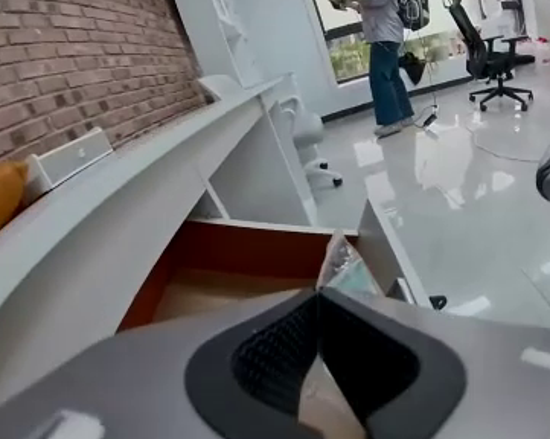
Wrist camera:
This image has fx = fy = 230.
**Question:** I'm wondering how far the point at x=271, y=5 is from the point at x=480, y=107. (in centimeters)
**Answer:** I get 252.6 cm.

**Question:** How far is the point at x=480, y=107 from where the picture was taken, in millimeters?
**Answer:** 1395 mm from the camera.

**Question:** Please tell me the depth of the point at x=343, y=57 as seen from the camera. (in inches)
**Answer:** 95.9 in or so.

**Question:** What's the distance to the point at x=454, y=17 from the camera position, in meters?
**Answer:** 1.133 m.

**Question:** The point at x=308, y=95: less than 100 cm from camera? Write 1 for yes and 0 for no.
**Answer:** 0

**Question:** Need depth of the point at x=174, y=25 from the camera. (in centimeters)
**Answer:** About 121.2 cm from the camera.

